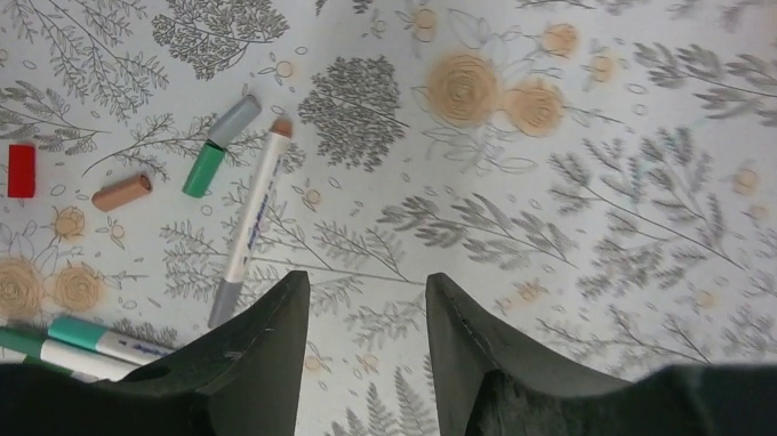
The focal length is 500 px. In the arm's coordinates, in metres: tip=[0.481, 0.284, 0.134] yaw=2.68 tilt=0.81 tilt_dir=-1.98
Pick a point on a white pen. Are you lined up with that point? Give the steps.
White pen: pixel (279, 136)
Going straight down, the gripper lands at: (383, 238)
Error right in the image ≈ -0.055 m
Error up in the image ≈ 0.056 m
Image right, in the arm's axes = (cos(yaw), sin(yaw)) = (cos(2.68), sin(2.68)) = (-0.895, 0.445)
Image up, in the arm's axes = (-sin(yaw), cos(yaw)) = (-0.445, -0.895)
Move = error right * image right + error up * image up = -0.055 * (-0.895, 0.445) + 0.056 * (-0.445, -0.895) = (0.024, -0.075) m
New position = tip + move = (0.481, 0.284) + (0.024, -0.075) = (0.505, 0.209) m
Length of the move = sqrt(0.024^2 + (-0.075)^2) = 0.079 m
Lined up (within 0.02 m)? 0.079 >= 0.02, so no
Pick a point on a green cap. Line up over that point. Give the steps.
Green cap: pixel (213, 154)
Going straight down, the gripper lands at: (383, 238)
Error right in the image ≈ -0.093 m
Error up in the image ≈ 0.048 m
Image right, in the arm's axes = (cos(yaw), sin(yaw)) = (cos(2.68), sin(2.68)) = (-0.895, 0.445)
Image up, in the arm's axes = (-sin(yaw), cos(yaw)) = (-0.445, -0.895)
Move = error right * image right + error up * image up = -0.093 * (-0.895, 0.445) + 0.048 * (-0.445, -0.895) = (0.062, -0.084) m
New position = tip + move = (0.481, 0.284) + (0.062, -0.084) = (0.543, 0.200) m
Length of the move = sqrt(0.062^2 + (-0.084)^2) = 0.104 m
Lined up before moving (within 0.02 m)? 0.104 >= 0.02, so no
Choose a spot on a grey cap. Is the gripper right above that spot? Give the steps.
Grey cap: pixel (229, 290)
Going straight down, the gripper lands at: (383, 238)
Error right in the image ≈ -0.086 m
Error up in the image ≈ -0.027 m
Image right, in the arm's axes = (cos(yaw), sin(yaw)) = (cos(2.68), sin(2.68)) = (-0.895, 0.445)
Image up, in the arm's axes = (-sin(yaw), cos(yaw)) = (-0.445, -0.895)
Move = error right * image right + error up * image up = -0.086 * (-0.895, 0.445) + (-0.027) * (-0.445, -0.895) = (0.089, -0.014) m
New position = tip + move = (0.481, 0.284) + (0.089, -0.014) = (0.570, 0.270) m
Length of the move = sqrt(0.089^2 + (-0.014)^2) = 0.090 m
Lined up (within 0.02 m)? 0.090 >= 0.02, so no
